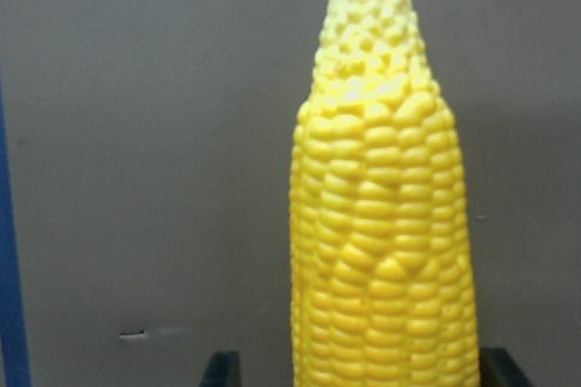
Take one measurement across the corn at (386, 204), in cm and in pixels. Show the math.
True size ≈ 3.8 cm
Edge pixels: (290, 208), (464, 202)
Size in pixels = √((464 - 290)² + (208 - 202)²) = 174 px
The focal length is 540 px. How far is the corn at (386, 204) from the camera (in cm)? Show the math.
Depth = focal length · true size / size in pixels = 540 · 3.8 / 174 = 11.8 cm
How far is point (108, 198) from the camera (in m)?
0.172
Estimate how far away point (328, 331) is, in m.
0.118
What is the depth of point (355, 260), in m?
0.113
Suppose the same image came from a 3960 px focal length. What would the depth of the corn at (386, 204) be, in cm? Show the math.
Depth = focal length · true size / size in pixels = 3960 · 3.8 / 174 = 86.5 cm
